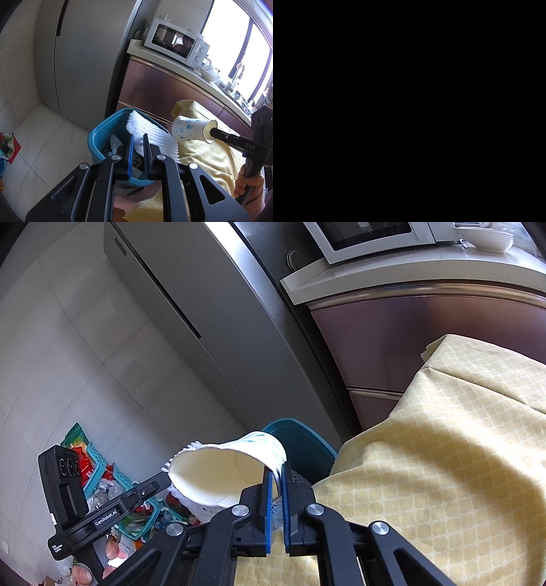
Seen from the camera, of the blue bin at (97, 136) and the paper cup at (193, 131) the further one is the blue bin.
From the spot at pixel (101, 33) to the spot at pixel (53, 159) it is 962 mm.
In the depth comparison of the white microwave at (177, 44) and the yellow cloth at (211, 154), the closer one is the yellow cloth.
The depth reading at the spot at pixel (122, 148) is 95 mm.
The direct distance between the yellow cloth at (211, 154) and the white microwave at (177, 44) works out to 686 mm.
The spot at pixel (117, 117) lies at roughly 307 mm from the camera.
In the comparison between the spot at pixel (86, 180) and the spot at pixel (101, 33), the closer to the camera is the spot at pixel (86, 180).
